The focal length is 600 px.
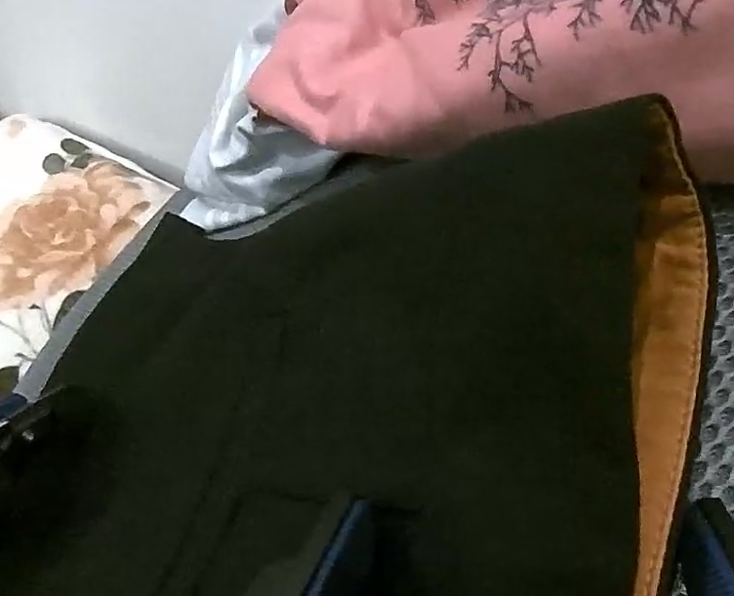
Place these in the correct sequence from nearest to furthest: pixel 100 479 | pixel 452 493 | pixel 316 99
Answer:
pixel 452 493 → pixel 100 479 → pixel 316 99

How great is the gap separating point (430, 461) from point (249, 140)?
0.791 feet

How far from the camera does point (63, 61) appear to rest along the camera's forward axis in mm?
546

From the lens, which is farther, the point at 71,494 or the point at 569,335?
the point at 71,494

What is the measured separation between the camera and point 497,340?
0.417ft

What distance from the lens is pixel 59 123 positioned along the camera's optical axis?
619 mm

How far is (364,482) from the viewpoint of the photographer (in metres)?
0.13

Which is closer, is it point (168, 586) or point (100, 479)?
point (168, 586)

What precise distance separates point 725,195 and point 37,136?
0.64m

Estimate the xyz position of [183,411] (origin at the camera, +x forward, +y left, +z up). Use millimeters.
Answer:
(200, 65, -37)

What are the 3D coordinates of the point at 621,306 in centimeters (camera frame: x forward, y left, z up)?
(11.4, -5.1, -0.1)

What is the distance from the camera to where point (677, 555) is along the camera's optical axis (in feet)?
0.30

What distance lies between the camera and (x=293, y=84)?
0.27 metres

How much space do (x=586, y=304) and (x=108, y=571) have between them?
170mm

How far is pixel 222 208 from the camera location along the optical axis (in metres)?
0.36

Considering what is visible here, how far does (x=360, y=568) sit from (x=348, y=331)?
7.4 cm

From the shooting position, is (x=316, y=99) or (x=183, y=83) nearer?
(x=316, y=99)

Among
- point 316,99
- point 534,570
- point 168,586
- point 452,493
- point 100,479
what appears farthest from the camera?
point 316,99

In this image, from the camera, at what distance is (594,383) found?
11.2cm

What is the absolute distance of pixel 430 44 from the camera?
203mm

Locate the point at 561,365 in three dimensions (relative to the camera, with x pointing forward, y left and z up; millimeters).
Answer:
(117, -39, -14)

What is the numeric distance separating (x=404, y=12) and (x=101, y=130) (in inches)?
19.33

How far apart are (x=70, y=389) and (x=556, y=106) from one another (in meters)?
0.23
